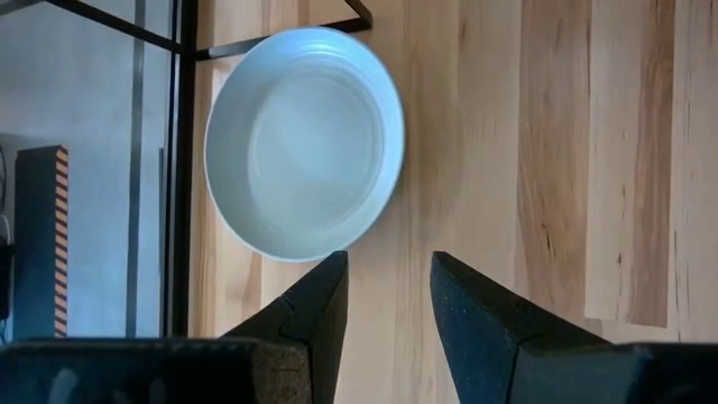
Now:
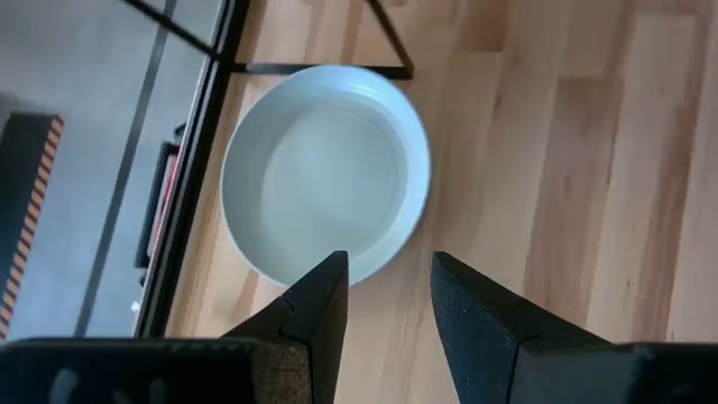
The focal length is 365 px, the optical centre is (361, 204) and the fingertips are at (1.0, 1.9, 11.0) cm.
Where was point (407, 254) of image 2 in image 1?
[397, 205]
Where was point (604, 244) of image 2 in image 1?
[593, 154]
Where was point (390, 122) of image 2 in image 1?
[358, 78]
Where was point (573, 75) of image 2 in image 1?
out of view
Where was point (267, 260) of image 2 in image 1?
[264, 239]
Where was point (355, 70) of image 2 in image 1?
[313, 30]
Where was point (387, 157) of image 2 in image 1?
[360, 115]
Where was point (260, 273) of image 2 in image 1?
[260, 252]
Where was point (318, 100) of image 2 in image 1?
[283, 69]
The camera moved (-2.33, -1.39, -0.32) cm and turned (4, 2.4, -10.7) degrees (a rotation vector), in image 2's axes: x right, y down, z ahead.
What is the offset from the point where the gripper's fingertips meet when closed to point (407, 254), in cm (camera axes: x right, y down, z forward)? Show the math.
Match in image 1: (397, 205)
Lens distortion: small
Corrected for the turn = (397, 205) rotated by (-4, -2.4, 10.7) degrees = (379, 236)
Disparity in x = 379 - 407 = -28 px
Pixels from centre = 379 - 361 = 18 px
Depth = (focal length * move right - pixels from centre * move ahead) / disparity = (365 * (-2.33) - 18 * (-0.32)) / (-28) = (-850.45 - (-5.76)) / (-28) = -844.69 / (-28) = 30.2 cm
Right of the camera = (x - centre x) * depth / focal length = (407 - 361) * 30.2 / 365 = 3.8 cm
Down from the camera = (y - centre y) * depth / focal length = (254 - 204) * 30.2 / 365 = 4.1 cm
From the fingertips = (right, down, depth) - fingertips = (3.8, 4.1, 30.2) - (1.0, 1.9, 11.0) = (2.8, 2.2, 19.2) cm
Between the fingers? no
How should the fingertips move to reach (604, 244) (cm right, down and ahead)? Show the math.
Match in image 1: (593, 154)
Lens distortion: small
Corrected for the turn = (593, 154) rotated by (-4, -2.4, 10.7) degrees = (574, 222)
Disparity in x = 574 - 604 = -30 px
Pixels from centre = 574 - 361 = 213 px
Depth = (focal length * move right - pixels from centre * move ahead) / disparity = (365 * (-2.33) - 213 * (-0.32)) / (-30) = (-850.45 - (-68.16)) / (-30) = -782.29 / (-30) = 26.1 cm
Right of the camera: about 17.6 cm
Down from the camera: about 2.8 cm
From the fingertips = (right, down, depth) - fingertips = (17.6, 2.8, 26.1) - (1.0, 1.9, 11.0) = (16.6, 0.9, 15.1) cm
Between the fingers? no
